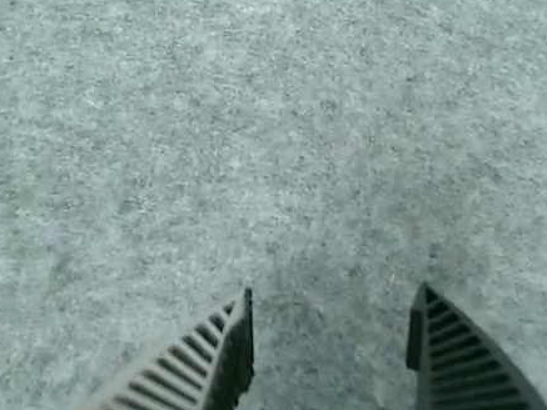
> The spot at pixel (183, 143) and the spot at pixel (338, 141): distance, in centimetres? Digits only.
5
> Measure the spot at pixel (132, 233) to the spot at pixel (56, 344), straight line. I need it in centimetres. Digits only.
4
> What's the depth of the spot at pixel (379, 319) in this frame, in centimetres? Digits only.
17
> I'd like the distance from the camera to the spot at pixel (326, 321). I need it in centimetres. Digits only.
17
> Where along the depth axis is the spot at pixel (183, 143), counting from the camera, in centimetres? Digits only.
19
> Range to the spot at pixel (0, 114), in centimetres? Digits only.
18
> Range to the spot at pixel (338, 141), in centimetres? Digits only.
19
